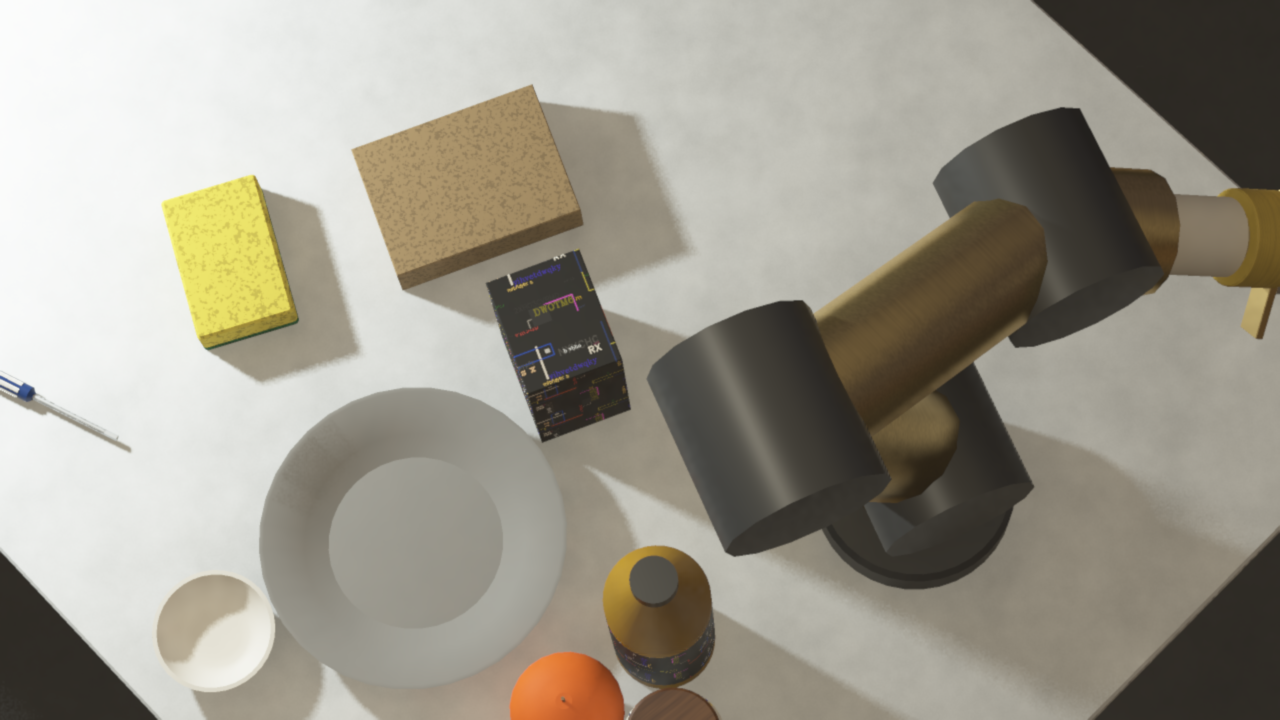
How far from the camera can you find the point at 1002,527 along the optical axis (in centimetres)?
202.9

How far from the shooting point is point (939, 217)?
212.6 centimetres

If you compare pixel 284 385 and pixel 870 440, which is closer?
pixel 870 440

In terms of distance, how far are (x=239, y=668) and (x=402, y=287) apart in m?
0.287

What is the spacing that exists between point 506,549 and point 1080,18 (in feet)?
3.422

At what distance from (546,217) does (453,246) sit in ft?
0.221

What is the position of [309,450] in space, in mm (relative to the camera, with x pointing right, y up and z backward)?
(-226, -62, -2077)

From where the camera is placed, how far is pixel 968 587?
6.735 ft

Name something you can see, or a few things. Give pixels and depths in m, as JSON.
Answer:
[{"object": "box", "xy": [467, 187], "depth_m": 2.110}]

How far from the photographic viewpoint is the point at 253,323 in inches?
82.52

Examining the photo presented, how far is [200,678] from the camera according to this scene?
6.716 ft

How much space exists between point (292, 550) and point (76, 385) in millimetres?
200

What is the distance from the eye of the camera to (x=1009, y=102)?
7.044ft

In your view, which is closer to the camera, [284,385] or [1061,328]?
[1061,328]

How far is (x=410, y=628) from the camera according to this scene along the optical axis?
6.748 feet

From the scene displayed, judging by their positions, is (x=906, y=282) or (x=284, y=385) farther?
(x=284, y=385)

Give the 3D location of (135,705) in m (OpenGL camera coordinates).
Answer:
(-0.451, -0.309, -2.719)

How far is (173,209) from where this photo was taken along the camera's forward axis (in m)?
2.120
